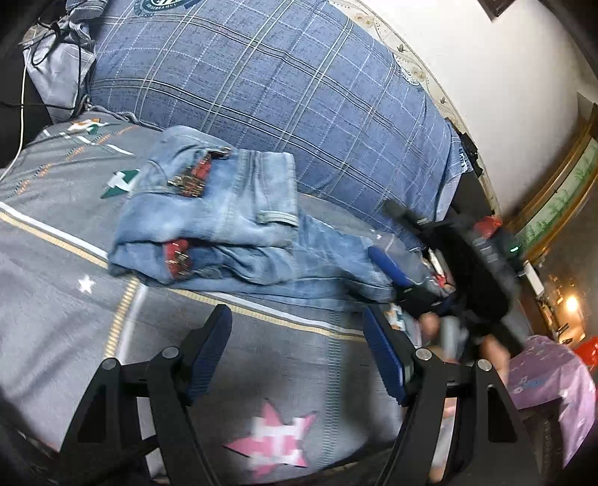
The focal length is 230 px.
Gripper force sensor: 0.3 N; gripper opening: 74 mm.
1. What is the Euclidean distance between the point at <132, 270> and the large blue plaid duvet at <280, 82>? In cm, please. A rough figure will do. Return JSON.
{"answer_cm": 41}
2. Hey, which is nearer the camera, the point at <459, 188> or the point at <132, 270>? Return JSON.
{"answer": "point at <132, 270>"}
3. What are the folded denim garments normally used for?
Wearing as clothing.
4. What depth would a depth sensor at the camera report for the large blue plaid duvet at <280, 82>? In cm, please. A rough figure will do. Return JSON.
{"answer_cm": 36}
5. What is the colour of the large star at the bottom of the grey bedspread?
The large star is pink with some white.
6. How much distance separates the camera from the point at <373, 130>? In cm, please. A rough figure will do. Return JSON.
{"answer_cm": 47}
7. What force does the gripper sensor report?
The gripper force sensor reports 0.3 N.
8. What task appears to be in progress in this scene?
Folding clothes.
